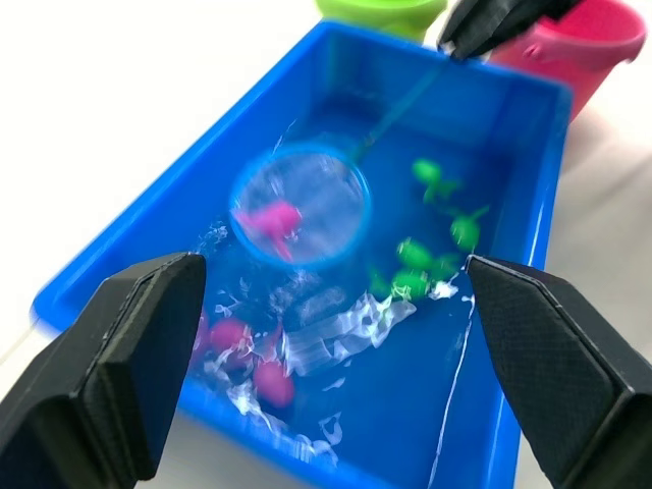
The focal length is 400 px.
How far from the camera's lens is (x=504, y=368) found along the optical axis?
8.3cm

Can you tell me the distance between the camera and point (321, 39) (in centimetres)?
30.4

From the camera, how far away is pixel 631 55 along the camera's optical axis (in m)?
0.311

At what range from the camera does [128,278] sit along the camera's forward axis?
0.073 m

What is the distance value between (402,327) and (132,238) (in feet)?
0.493

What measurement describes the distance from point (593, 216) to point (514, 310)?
0.944ft

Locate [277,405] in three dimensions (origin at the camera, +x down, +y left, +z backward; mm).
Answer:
(81, 24, -199)

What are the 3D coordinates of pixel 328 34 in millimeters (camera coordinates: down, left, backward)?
(-166, -3, -313)

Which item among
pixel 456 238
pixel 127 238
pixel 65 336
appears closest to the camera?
pixel 65 336

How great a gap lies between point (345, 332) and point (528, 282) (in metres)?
0.157

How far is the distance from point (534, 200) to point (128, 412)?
0.219m

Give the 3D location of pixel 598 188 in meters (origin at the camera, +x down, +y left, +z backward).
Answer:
(-0.046, -0.227, -0.327)

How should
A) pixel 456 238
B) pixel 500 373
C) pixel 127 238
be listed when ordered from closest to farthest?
pixel 500 373 < pixel 127 238 < pixel 456 238

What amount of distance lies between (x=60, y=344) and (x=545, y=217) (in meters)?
0.215

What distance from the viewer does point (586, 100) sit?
0.347m

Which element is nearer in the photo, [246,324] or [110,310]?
[110,310]

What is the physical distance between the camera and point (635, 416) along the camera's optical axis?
0.182ft

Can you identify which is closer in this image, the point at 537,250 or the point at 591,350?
the point at 591,350

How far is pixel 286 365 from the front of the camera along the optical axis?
0.694ft

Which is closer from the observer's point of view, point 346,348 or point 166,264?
point 166,264

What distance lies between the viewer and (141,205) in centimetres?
19.5

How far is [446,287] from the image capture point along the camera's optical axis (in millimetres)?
243

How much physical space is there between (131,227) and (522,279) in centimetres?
17.2
